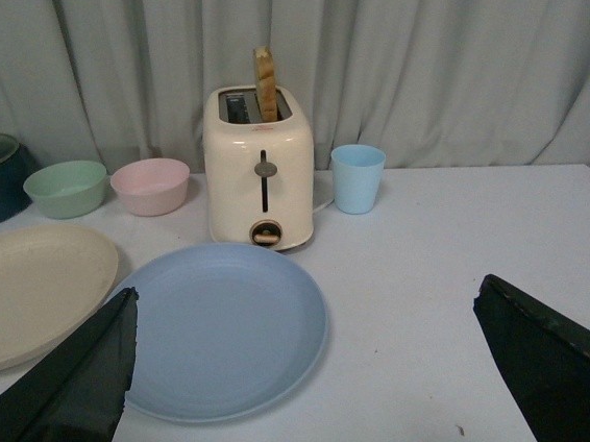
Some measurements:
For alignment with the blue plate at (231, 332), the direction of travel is left.
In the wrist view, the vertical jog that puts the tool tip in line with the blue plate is 0.260 m down.
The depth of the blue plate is 0.422 m.
